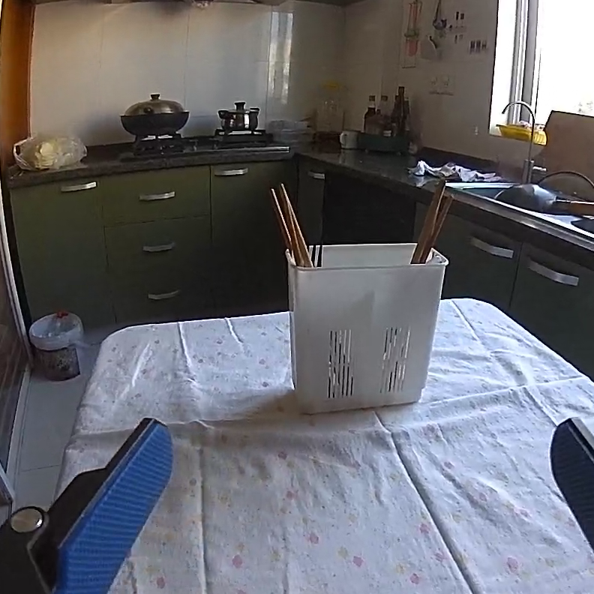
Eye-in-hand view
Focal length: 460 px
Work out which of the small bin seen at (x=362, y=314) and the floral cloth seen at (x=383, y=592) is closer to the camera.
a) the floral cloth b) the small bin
a
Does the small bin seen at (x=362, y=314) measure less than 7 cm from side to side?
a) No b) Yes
a
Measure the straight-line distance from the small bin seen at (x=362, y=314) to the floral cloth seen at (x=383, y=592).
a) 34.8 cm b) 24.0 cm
b
